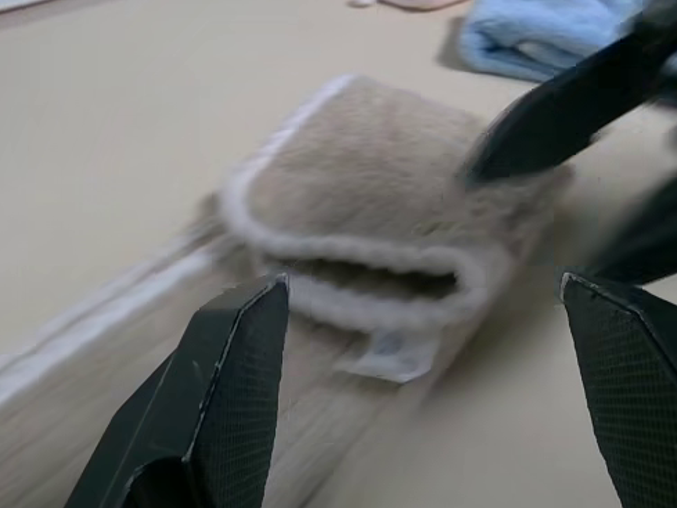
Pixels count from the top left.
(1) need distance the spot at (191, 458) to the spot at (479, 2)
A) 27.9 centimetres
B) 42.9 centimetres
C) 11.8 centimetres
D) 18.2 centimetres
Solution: B
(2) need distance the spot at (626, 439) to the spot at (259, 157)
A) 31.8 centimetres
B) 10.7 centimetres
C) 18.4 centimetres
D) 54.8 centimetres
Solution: C
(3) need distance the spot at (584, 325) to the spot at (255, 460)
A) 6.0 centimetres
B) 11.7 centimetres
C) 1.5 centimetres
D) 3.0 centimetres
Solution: A
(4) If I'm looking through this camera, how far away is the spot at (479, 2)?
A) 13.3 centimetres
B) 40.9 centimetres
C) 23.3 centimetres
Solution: B
